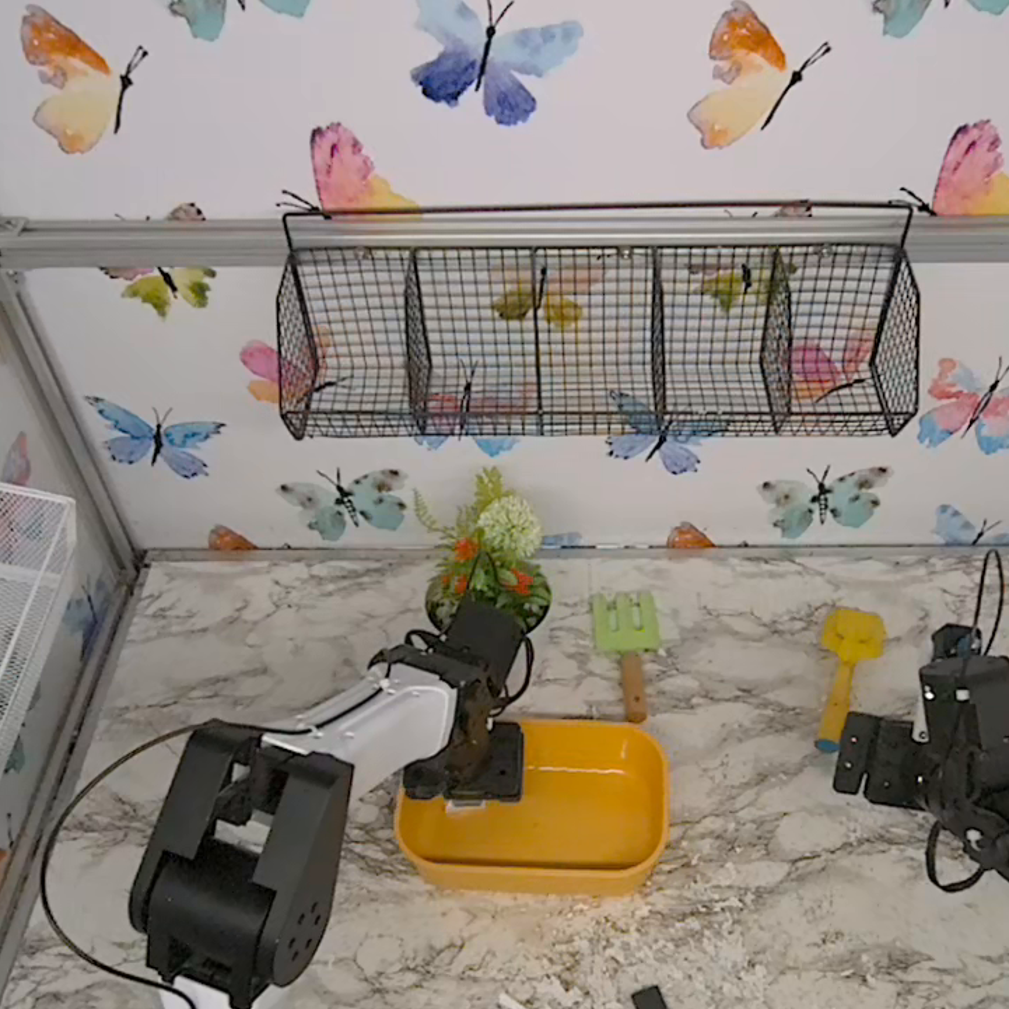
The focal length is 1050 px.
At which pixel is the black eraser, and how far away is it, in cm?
(648, 1001), 89.7 cm
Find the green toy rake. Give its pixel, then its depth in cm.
(626, 624), 117.1 cm
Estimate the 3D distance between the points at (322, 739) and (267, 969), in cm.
13.0
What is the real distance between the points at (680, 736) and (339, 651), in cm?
38.2
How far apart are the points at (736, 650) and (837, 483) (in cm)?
23.5
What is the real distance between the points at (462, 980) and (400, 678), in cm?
32.0
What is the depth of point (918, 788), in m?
0.787
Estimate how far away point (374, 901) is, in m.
0.963
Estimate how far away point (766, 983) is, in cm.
91.3
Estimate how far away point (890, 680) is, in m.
1.122
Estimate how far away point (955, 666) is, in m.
0.727
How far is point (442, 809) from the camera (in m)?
1.006
